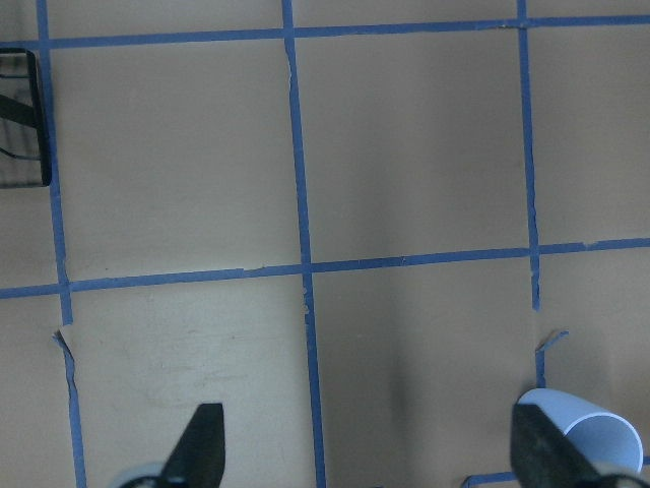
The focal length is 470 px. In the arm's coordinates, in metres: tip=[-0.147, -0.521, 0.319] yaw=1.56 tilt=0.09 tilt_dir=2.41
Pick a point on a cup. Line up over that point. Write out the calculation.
Cup: pixel (599, 432)
Going straight down, the gripper lands at: (321, 290)
Gap right in the image ≈ 0.259 m
Gap up in the image ≈ -0.133 m
Image right, in the arm's axes = (cos(yaw), sin(yaw)) = (cos(1.56), sin(1.56)) = (0.011, 1.000)
Image up, in the arm's axes = (-sin(yaw), cos(yaw)) = (-1.000, 0.011)
Move = gap right · image right + gap up · image up = 0.259 · (0.011, 1.000) + (-0.133) · (-1.000, 0.011) = (0.136, 0.258) m
Target = tip + move = (-0.147, -0.521) + (0.136, 0.258) = (-0.011, -0.263) m
Length of the move = √(0.136² + 0.258²) = 0.292 m
Lined up before the move (within 0.02 m)? 0.292 ≥ 0.02, so no
